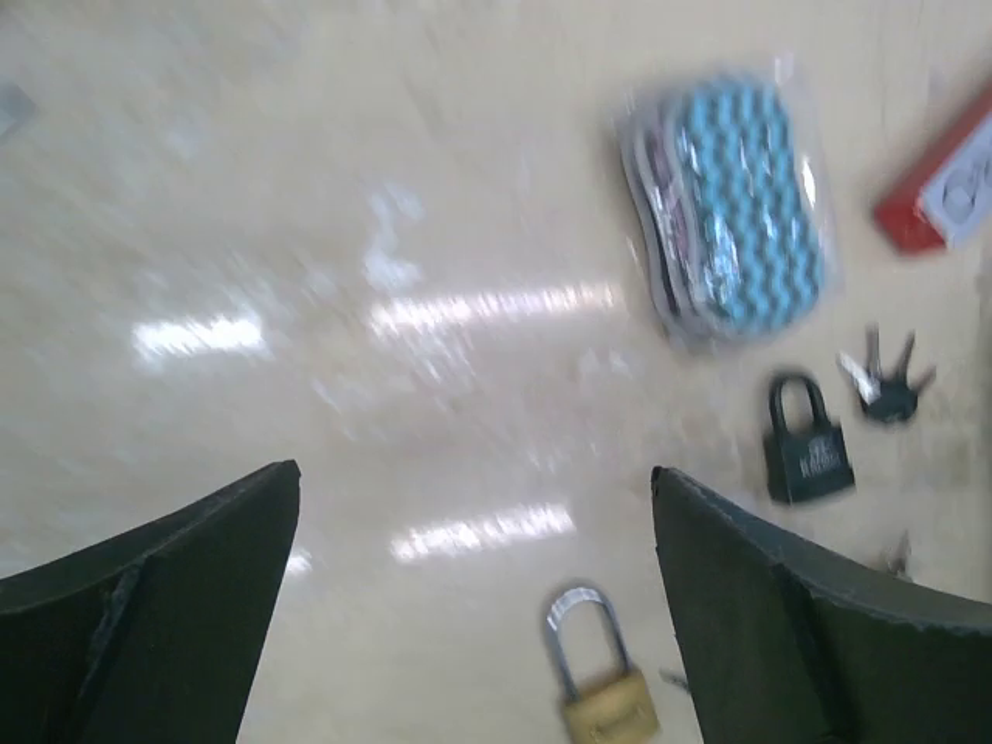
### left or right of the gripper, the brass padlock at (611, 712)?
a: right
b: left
a

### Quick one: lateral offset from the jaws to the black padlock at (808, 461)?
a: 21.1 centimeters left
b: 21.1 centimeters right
b

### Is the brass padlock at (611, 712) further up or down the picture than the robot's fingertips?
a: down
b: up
a

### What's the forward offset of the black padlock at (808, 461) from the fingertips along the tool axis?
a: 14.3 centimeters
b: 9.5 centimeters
a

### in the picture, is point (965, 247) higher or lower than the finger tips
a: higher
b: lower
a

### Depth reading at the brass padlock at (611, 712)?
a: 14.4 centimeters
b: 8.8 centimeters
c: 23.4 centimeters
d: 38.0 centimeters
d

